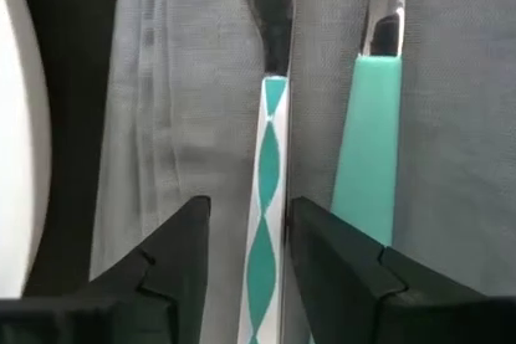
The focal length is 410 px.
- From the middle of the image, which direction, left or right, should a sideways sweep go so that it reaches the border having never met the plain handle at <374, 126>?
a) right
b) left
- b
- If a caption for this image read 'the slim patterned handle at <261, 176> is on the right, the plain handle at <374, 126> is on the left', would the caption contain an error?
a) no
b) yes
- b
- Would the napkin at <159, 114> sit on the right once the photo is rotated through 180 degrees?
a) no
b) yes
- b
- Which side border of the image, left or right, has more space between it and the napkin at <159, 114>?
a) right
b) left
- a
